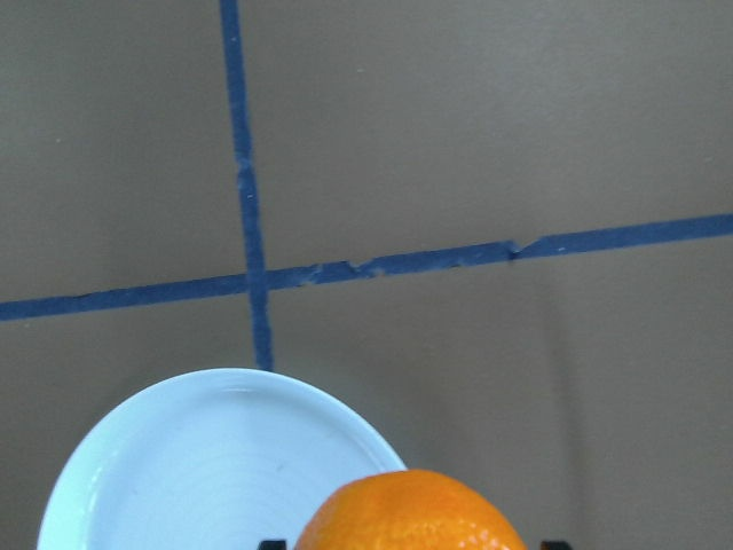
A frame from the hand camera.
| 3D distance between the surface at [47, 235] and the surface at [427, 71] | 22.0cm |
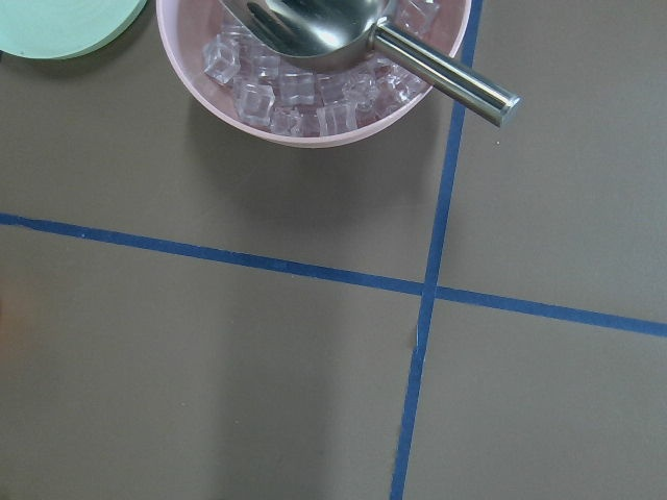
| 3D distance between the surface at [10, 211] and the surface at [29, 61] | 13.2cm |
